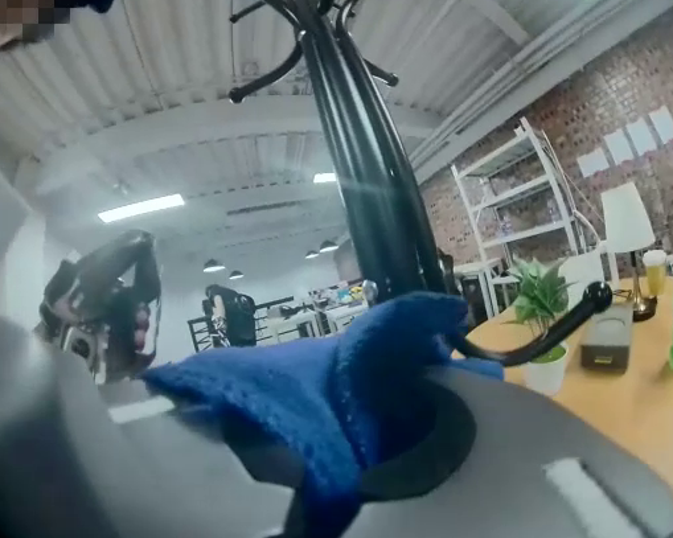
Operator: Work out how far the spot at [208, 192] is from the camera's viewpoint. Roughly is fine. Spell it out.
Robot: Three hundred seven centimetres.
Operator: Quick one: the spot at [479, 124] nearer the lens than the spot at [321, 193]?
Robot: Yep.
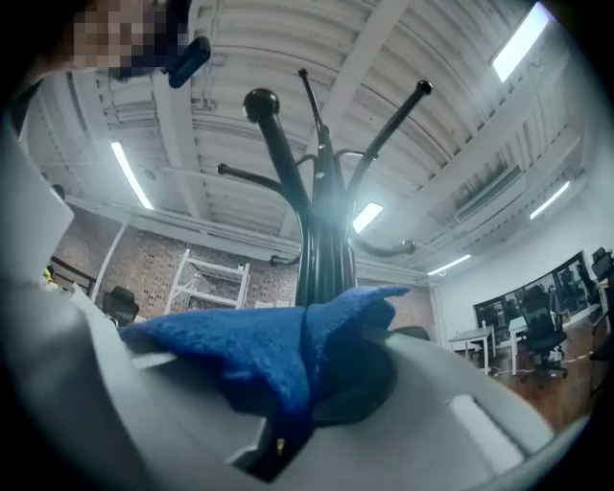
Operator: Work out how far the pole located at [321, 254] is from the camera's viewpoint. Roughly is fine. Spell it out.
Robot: Twelve centimetres.
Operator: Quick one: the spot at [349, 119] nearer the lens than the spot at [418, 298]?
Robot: Yep.
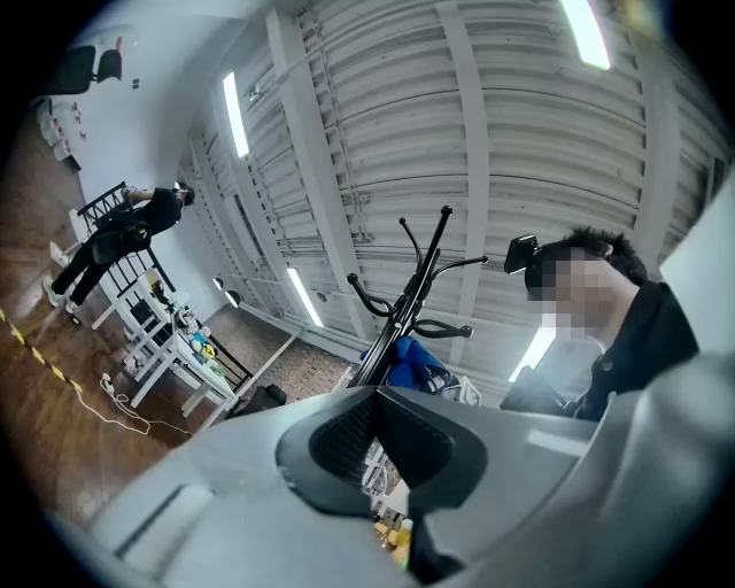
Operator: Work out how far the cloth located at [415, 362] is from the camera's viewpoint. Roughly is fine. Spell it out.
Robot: Thirty centimetres.
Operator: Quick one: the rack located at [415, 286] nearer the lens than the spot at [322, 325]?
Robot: Yep.
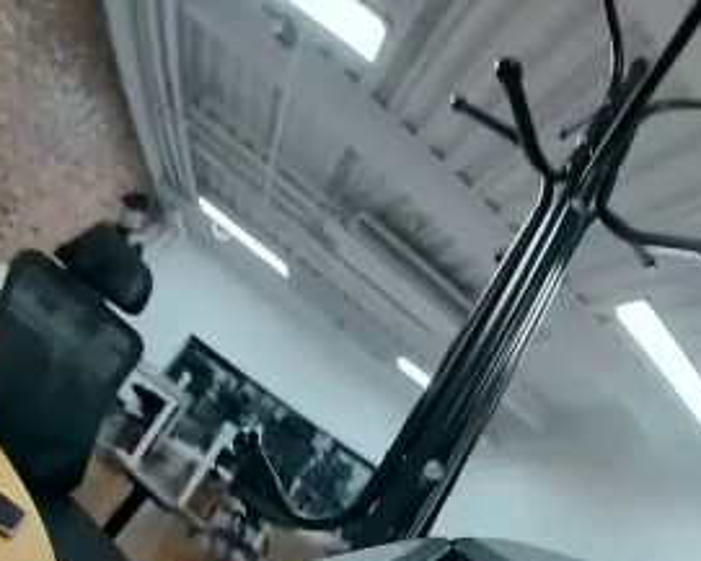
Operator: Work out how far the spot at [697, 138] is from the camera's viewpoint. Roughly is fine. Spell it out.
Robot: One hundred thirty-five centimetres.
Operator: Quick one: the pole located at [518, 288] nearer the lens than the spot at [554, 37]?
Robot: Yep.
